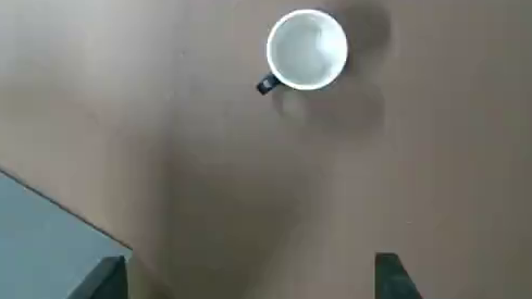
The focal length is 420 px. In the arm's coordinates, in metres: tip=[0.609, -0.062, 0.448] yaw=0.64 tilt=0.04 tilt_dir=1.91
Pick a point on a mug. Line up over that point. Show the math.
Mug: at (307, 49)
Going straight down, the gripper lands at: (269, 125)
Offset right in the picture ≈ 0.053 m
Offset up in the picture ≈ 0.105 m
Picture right, in the arm's axes = (cos(yaw), sin(yaw)) = (cos(0.64), sin(0.64)) = (0.802, 0.597)
Picture up, in the arm's axes = (-sin(yaw), cos(yaw)) = (-0.597, 0.802)
Move = offset right · picture right + offset up · picture up = 0.053 · (0.802, 0.597) + 0.105 · (-0.597, 0.802) = (-0.020, 0.116) m
Goal = tip + move = (0.609, -0.062) + (-0.020, 0.116) = (0.589, 0.054) m
Length of the move = √((-0.020)² + 0.116²) = 0.118 m
Lined up before moving (within 0.02 m)? 0.118 ≥ 0.02, so no
